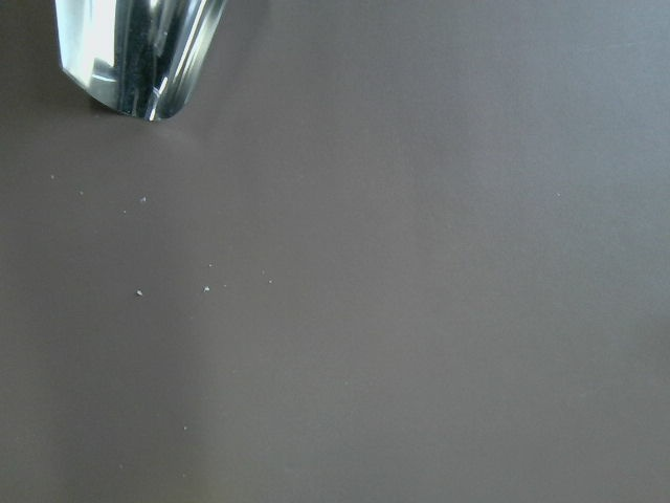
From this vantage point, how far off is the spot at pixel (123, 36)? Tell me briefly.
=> The spot at pixel (123, 36) lies at roughly 26 centimetres from the camera.
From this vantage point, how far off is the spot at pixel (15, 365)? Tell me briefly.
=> The spot at pixel (15, 365) lies at roughly 29 centimetres from the camera.
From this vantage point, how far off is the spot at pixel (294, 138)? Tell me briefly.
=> The spot at pixel (294, 138) lies at roughly 29 centimetres from the camera.
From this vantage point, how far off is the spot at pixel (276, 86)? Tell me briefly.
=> The spot at pixel (276, 86) lies at roughly 29 centimetres from the camera.
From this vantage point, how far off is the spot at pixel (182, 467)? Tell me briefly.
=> The spot at pixel (182, 467) lies at roughly 30 centimetres from the camera.
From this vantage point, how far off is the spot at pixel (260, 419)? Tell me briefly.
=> The spot at pixel (260, 419) lies at roughly 30 centimetres from the camera.
